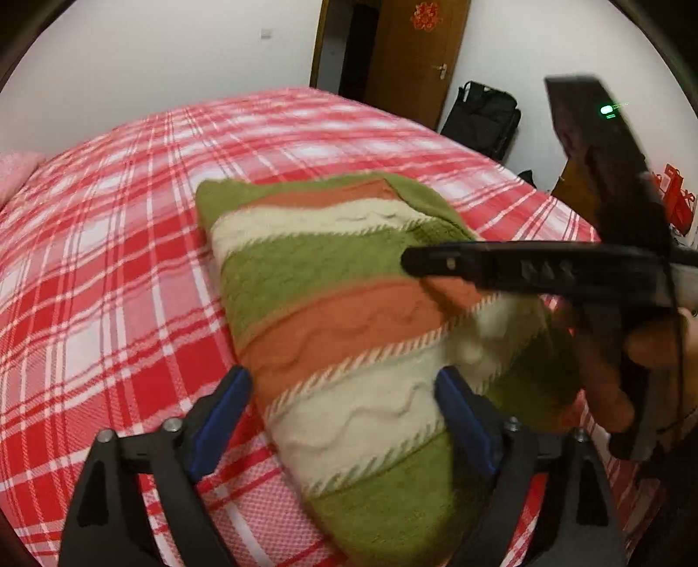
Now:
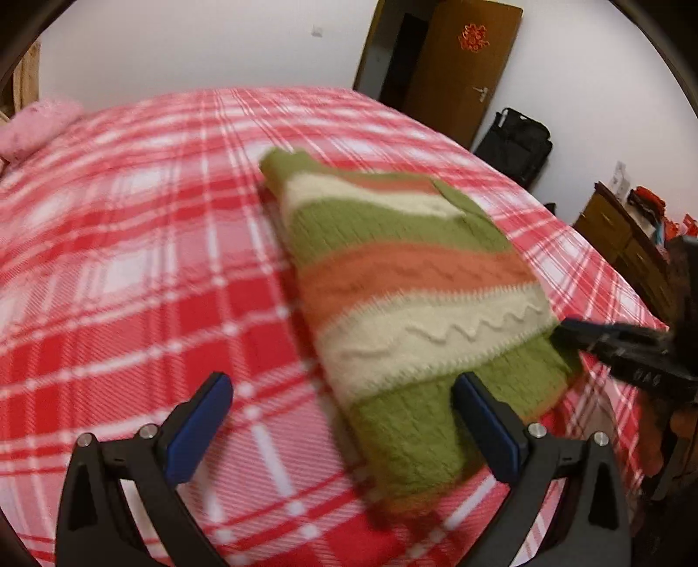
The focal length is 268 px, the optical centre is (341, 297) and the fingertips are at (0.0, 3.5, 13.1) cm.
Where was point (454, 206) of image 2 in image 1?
[412, 209]
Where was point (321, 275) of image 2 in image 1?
[257, 349]
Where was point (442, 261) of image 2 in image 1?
[397, 299]
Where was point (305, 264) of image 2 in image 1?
[241, 333]
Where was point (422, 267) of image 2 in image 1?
[371, 315]
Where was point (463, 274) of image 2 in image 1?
[424, 309]
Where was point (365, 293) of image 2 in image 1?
[302, 372]
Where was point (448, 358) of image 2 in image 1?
[413, 430]
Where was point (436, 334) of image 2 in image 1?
[394, 404]
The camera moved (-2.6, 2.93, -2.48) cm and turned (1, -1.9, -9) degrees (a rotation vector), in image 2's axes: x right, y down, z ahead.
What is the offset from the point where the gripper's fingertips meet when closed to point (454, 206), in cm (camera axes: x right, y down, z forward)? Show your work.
Same point in image 1: (412, 209)
Lens distortion: too large to triangulate
Estimated depth: about 23.2 cm
Right of the camera: about 11.0 cm
Down from the camera: about -8.8 cm
Offset = (right, down, depth) - fingertips = (11.0, -8.8, 23.2) - (0.0, 3.5, 13.1) = (11.0, -12.3, 10.1) cm
Between the fingers? no
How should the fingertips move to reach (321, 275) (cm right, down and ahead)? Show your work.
Same point in image 1: (257, 349)
Lens distortion: small
Without the rotation = (257, 349) rotated by (-1, 1.9, 9) degrees = (259, 340)
Disparity in y = 340 - 275 = 65 px
Pixels from centre = 340 - 297 = 43 px
Depth = (focal length * move down - pixels from centre * move ahead) / disparity = (268 * 2.93 - 43 * (-2.48)) / 65 = (785.24 - (-106.64)) / 65 = 891.88 / 65 = 13.7 cm
Right of the camera = (x - centre x) * depth / focal length = (321 - 341) * 13.7 / 268 = -1.0 cm
Down from the camera = (y - centre y) * depth / focal length = (275 - 297) * 13.7 / 268 = -1.1 cm
Offset = (right, down, depth) - fingertips = (-1.0, -1.1, 13.7) - (0.0, 3.5, 13.1) = (-1.0, -4.6, 0.6) cm
Between the fingers? no
